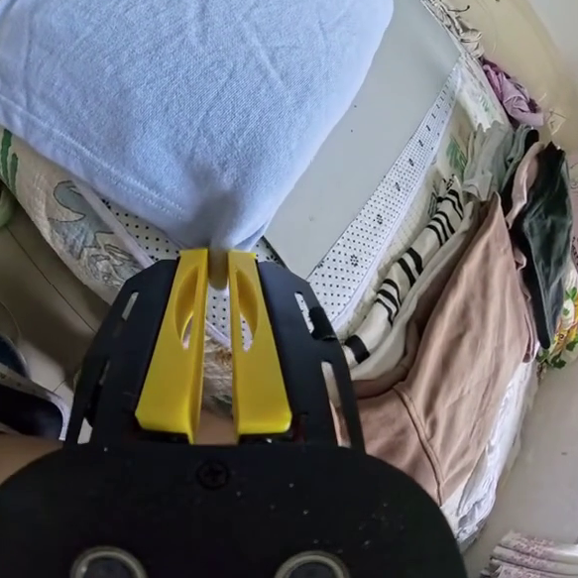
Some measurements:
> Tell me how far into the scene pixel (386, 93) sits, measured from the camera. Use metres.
0.366 m
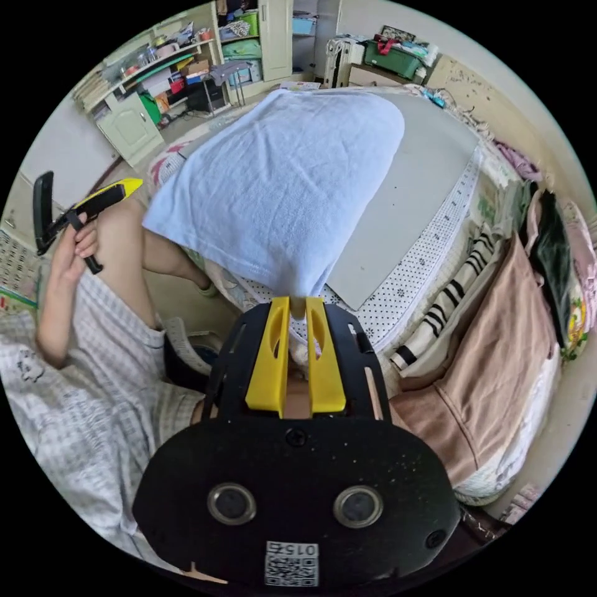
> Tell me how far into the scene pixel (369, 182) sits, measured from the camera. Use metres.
0.186 m
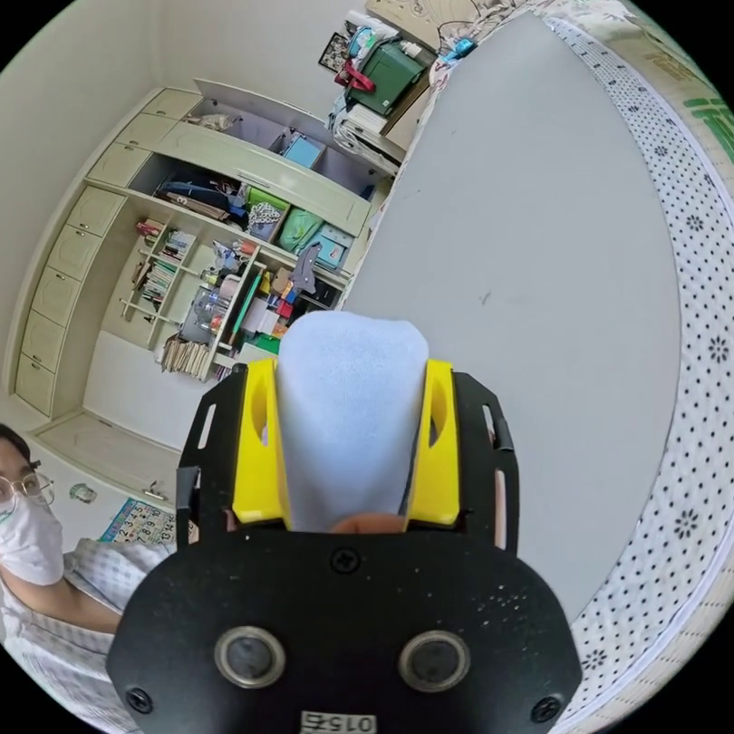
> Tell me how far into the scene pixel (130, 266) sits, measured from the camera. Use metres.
1.829 m
